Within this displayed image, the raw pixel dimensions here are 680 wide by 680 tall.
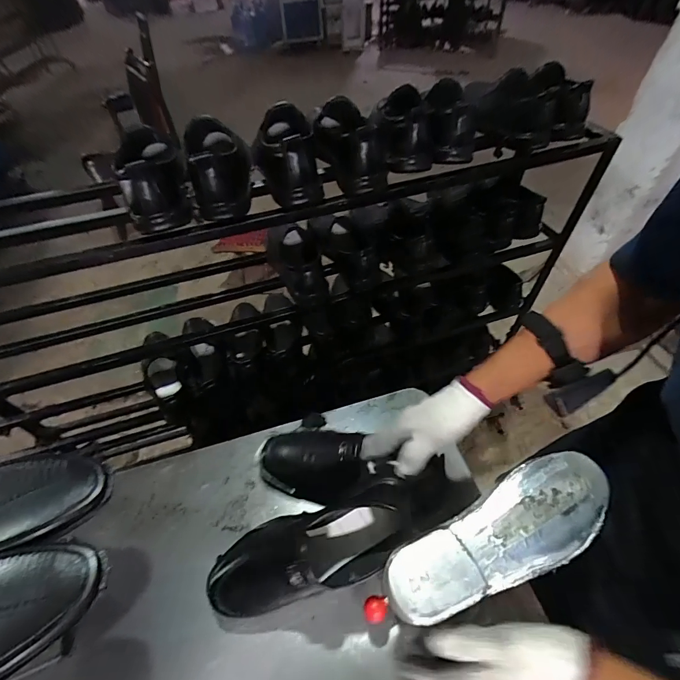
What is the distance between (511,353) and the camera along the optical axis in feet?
1.407

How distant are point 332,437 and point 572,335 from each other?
0.364 meters

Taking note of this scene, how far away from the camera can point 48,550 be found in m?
0.357

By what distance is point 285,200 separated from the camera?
54.4 cm

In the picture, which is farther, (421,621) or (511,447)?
(511,447)

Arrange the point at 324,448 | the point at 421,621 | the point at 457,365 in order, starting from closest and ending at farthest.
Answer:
the point at 421,621, the point at 324,448, the point at 457,365

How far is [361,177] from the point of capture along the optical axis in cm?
56.2

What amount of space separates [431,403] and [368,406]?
0.229 meters

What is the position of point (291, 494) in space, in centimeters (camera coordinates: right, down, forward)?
(-7.5, 23.8, 55.3)

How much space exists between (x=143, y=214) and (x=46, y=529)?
401 mm

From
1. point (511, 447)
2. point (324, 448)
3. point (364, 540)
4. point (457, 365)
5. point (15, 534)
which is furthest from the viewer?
point (511, 447)

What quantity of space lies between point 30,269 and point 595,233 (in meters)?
1.899

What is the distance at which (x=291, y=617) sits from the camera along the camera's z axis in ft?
1.532

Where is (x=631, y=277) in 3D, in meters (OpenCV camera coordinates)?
(0.293, -0.063, 0.361)

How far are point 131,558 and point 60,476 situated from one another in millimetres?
193

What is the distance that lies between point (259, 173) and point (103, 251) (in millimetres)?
277

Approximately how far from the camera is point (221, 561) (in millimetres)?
469

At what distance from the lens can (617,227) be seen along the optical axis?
1.503 meters

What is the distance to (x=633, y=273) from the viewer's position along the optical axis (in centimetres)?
35.8

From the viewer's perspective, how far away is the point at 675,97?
47.07 inches

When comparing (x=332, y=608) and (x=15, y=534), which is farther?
(x=332, y=608)

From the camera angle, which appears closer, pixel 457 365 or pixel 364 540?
pixel 364 540

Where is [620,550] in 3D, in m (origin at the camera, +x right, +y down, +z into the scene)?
(0.322, 0.241, 0.410)
